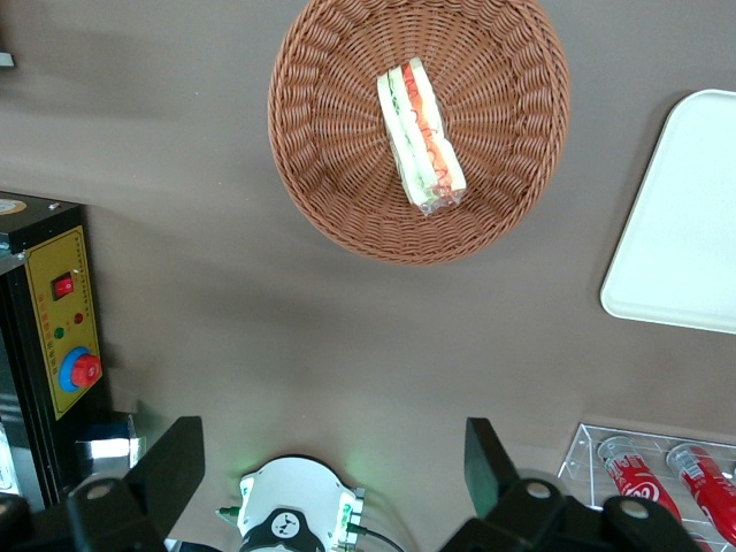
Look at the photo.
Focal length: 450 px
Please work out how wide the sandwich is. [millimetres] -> 50 mm
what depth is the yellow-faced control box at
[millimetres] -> 522 mm
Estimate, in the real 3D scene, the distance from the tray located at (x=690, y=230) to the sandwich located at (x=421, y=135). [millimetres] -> 351 mm
